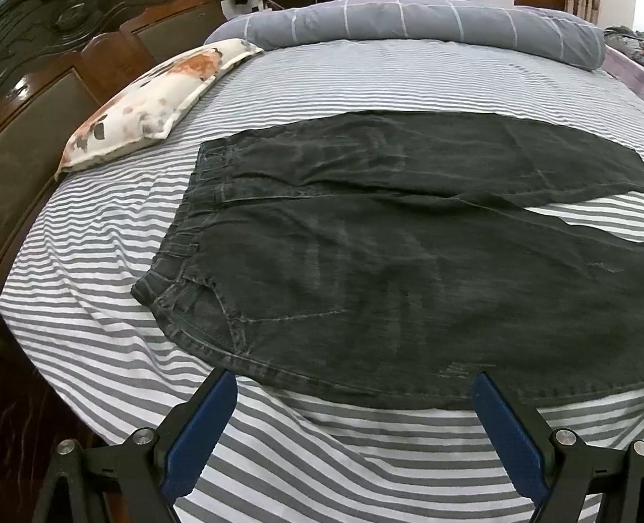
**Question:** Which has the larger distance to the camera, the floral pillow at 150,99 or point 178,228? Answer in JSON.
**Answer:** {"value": "floral pillow at 150,99"}

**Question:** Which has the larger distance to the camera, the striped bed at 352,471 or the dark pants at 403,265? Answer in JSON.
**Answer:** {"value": "dark pants"}

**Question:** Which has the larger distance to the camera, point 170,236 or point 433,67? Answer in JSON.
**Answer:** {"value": "point 433,67"}

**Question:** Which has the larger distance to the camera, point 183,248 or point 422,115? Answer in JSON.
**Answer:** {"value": "point 422,115"}

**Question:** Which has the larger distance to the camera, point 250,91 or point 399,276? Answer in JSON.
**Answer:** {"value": "point 250,91"}

